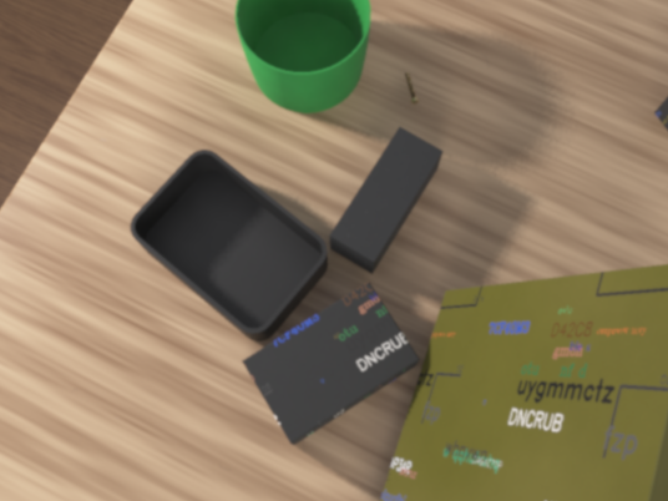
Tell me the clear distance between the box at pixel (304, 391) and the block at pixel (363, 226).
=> 1.1 cm
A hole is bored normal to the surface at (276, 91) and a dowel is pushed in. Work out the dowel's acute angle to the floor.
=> 4 deg
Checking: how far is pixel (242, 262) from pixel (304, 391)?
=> 9.2 cm
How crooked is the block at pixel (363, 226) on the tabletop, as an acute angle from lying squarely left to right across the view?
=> 58 deg
